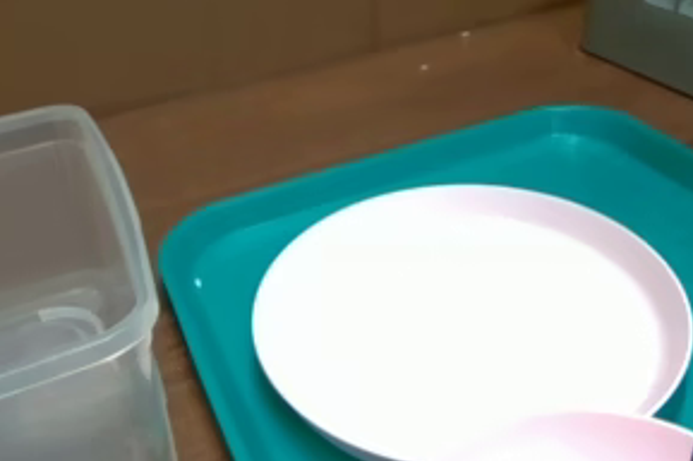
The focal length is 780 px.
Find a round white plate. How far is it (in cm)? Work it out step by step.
Position in the image: (468, 308)
Endpoints: (265, 367), (667, 266)
Span in the image = sqrt((667 - 265)^2 + (367 - 266)^2) = 414 px
Actual span: about 18.4 cm
Depth = focal length * actual span / span in the image = 780 * 18.4 / 414 = 34.7 cm
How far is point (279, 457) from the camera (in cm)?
30.3
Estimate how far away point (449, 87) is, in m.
0.593
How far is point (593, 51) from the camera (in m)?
0.620
